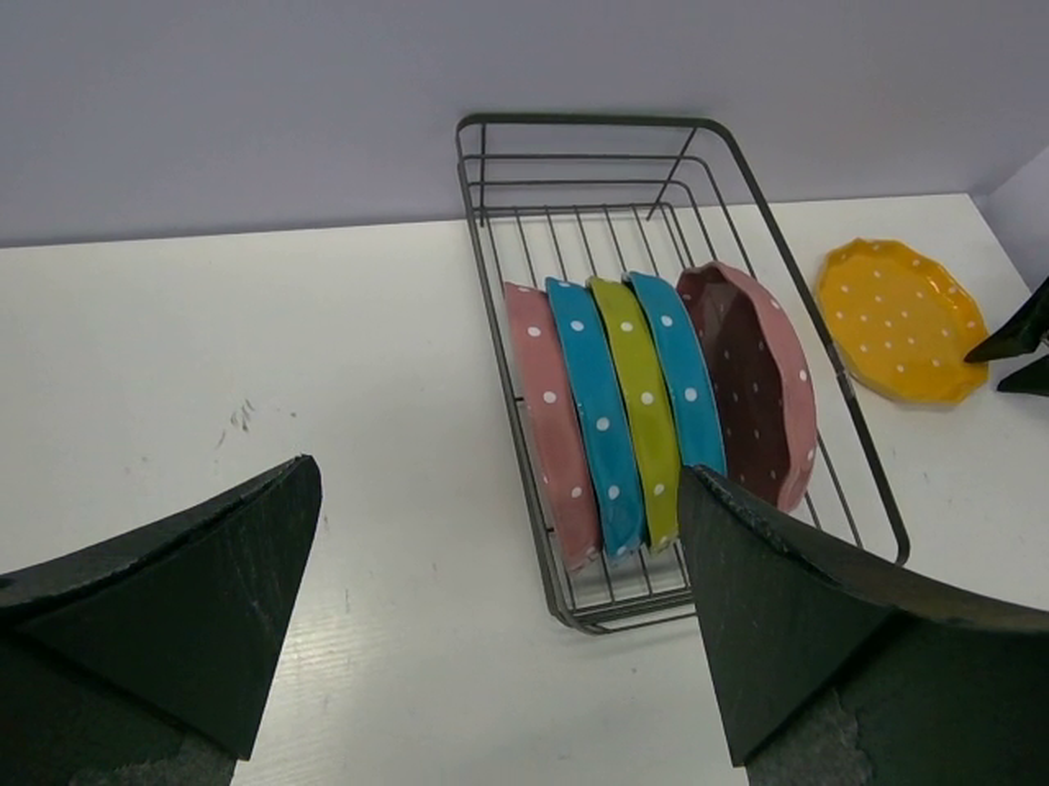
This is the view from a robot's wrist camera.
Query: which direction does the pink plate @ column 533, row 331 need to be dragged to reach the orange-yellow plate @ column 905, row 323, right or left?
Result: right
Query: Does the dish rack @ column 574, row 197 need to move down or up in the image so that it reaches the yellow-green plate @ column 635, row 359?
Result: down
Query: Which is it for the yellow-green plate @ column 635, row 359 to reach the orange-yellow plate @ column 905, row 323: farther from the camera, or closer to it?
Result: farther
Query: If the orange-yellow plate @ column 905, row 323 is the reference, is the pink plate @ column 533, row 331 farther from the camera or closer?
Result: closer
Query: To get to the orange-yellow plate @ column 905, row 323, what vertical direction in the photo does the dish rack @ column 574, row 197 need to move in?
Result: down
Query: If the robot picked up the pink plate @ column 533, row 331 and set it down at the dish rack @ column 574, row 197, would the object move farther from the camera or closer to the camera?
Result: farther
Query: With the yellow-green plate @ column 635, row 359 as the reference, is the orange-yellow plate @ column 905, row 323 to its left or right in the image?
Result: right
